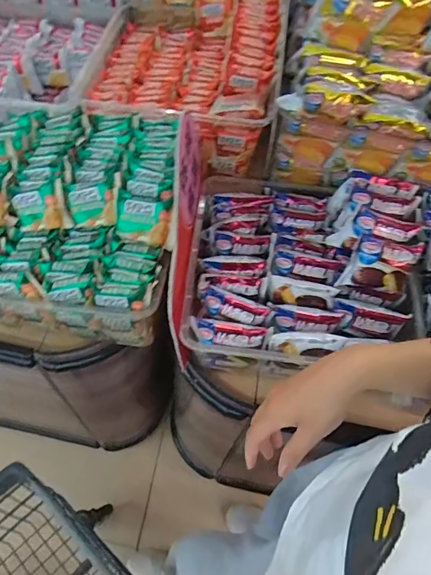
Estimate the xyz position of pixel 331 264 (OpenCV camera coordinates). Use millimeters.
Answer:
(161, -32, 584)

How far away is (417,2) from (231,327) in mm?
516

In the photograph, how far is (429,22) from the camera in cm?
62.3

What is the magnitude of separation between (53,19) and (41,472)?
3.559ft

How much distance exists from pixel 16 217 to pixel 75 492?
2.873 feet

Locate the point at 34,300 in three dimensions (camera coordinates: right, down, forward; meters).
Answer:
(-0.231, 0.017, 0.496)

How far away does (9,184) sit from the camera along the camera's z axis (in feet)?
1.690

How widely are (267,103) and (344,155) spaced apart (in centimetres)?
13.8

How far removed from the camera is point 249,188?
661 mm

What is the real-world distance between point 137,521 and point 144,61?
43.74 inches

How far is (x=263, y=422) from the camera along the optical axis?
387 millimetres

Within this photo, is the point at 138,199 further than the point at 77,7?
No

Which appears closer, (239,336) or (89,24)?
(239,336)

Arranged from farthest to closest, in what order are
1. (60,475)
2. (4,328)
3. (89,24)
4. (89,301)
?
(60,475) > (89,24) > (4,328) > (89,301)

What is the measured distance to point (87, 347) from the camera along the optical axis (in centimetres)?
61.5

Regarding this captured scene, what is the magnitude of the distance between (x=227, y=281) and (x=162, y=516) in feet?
2.843

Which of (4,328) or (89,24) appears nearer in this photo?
(4,328)

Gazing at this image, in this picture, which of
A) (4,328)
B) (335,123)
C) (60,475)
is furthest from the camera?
(60,475)

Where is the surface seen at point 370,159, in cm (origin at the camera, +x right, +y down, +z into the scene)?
(22.3, -18.6, 61.4)

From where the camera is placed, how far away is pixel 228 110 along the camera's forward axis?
603 millimetres

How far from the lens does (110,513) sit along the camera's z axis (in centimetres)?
108.3

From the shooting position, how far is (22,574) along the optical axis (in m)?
0.663

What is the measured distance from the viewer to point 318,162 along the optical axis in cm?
63.7
